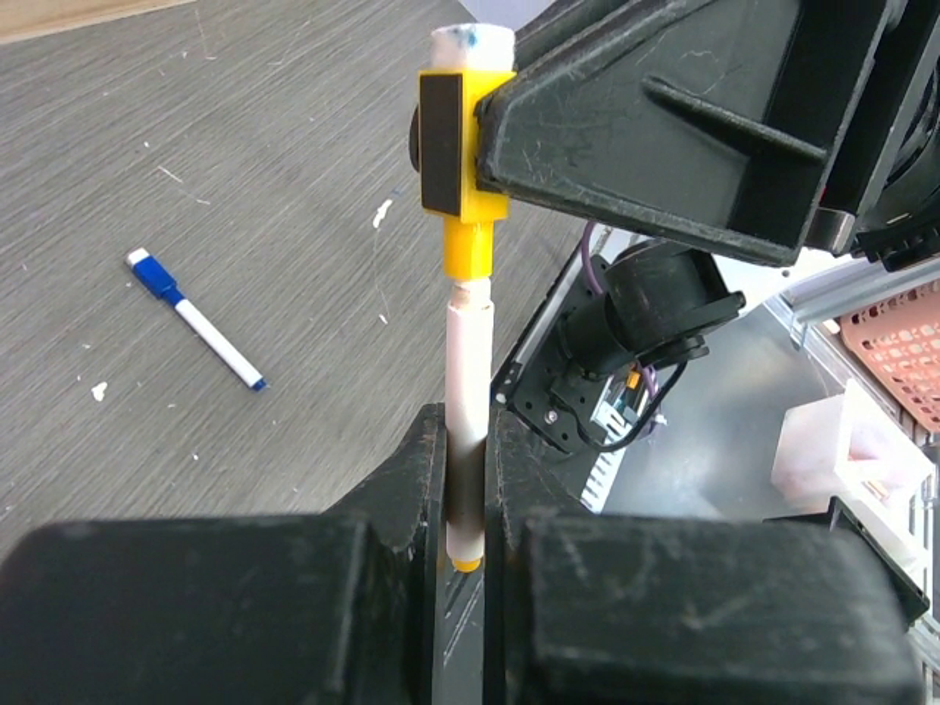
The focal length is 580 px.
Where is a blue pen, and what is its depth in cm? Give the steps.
Location: (154, 278)
Endpoints: (131, 253), (264, 386)
Size in pixels = sqrt((264 - 131)^2 + (386 - 253)^2) = 188 px
True size: about 11.1 cm
Distance = focal length * true size / size in pixels = 580 * 11.1 / 188 = 34.2 cm
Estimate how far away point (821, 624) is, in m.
0.031
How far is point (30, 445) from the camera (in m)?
0.295
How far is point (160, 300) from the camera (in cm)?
35.1
